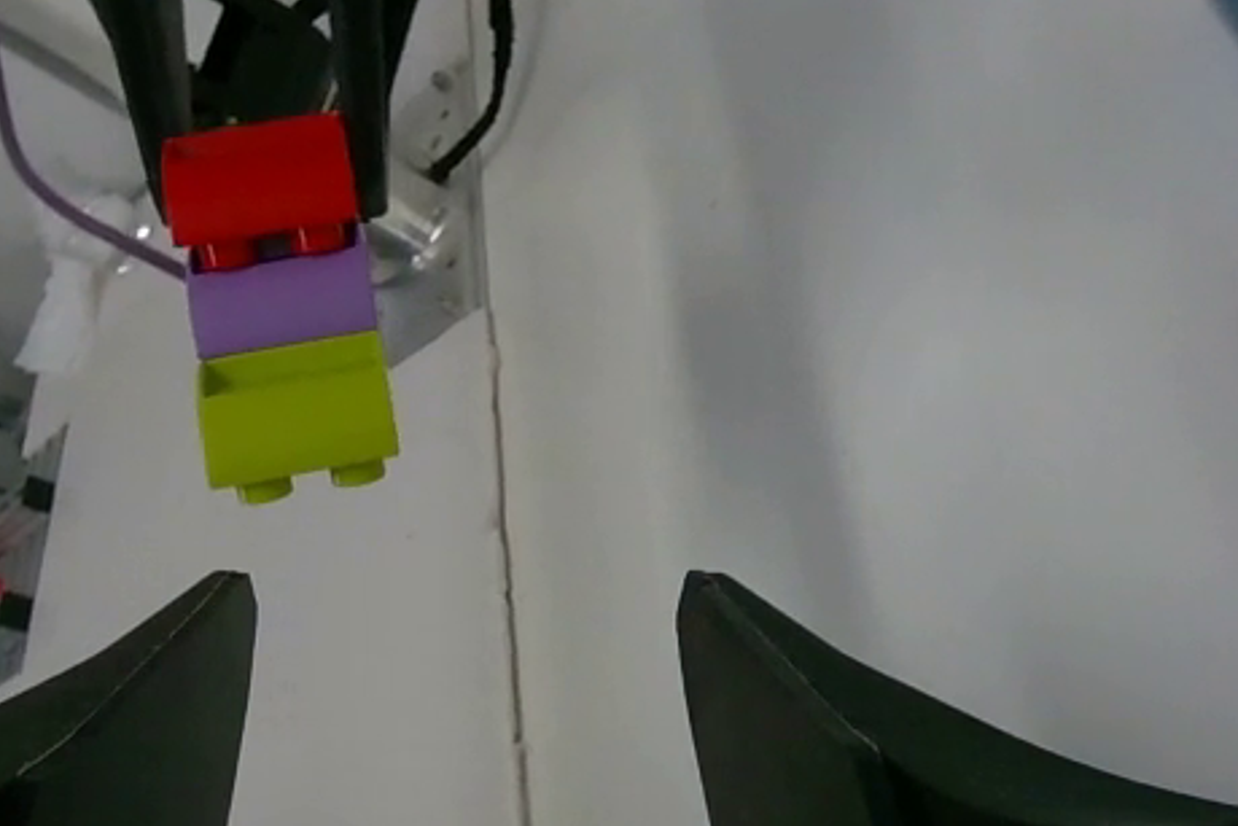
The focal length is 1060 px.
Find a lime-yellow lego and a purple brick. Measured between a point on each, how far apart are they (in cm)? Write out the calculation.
Lime-yellow lego: pixel (297, 410), depth ≈ 17.4 cm
Purple brick: pixel (286, 302), depth ≈ 18.1 cm
Offset across the image ≈ 1.9 cm
Depth offset = 18.1 - 17.4 = 0.7 cm
Total distance = √(offset across the image² + depth offset²) = √(1.9² + 0.7²) = 2.0 cm
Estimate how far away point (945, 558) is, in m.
0.326
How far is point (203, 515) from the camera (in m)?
0.685
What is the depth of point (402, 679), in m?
0.485
